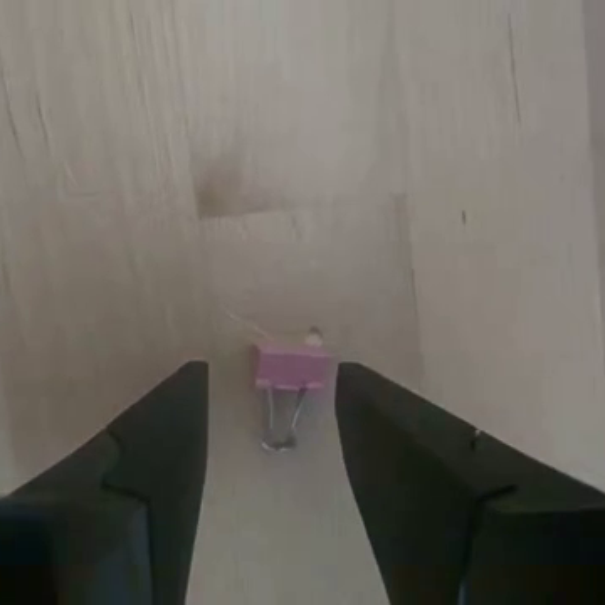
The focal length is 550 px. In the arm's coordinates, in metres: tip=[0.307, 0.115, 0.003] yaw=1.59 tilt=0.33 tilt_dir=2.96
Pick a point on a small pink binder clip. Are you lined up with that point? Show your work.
Small pink binder clip: pixel (291, 370)
Where the gripper would land: (270, 382)
Error right in the image: about 0.005 m
Error up in the image: about 0.002 m
Image right, in the arm's axes = (cos(yaw), sin(yaw)) = (cos(1.59), sin(1.59)) = (-0.019, 1.000)
Image up, in the arm's axes = (-sin(yaw), cos(yaw)) = (-1.000, -0.019)
Move = error right * image right + error up * image up = 0.005 * (-0.019, 1.000) + 0.002 * (-1.000, -0.019) = (-0.002, 0.005) m
Target = tip + move = (0.307, 0.115) + (-0.002, 0.005) = (0.305, 0.120) m
Length of the move = sqrt((-0.002)^2 + 0.005^2) = 0.005 m
Lined up (within 0.02 m)? 0.005 < 0.02, so yes
